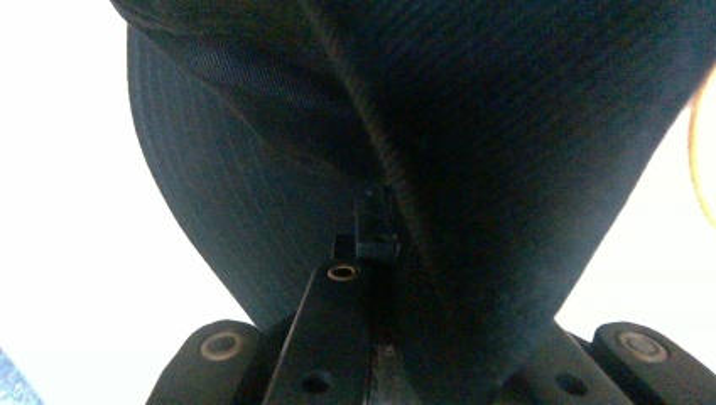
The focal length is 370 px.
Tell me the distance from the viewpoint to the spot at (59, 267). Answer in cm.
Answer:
About 18.5 centimeters
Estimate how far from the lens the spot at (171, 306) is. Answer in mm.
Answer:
About 189 millimeters
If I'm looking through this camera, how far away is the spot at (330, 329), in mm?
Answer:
About 62 millimeters
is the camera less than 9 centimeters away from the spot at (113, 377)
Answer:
No
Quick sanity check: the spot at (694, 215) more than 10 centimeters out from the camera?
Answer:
Yes
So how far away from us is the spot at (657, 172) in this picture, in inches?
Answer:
About 7.5 inches
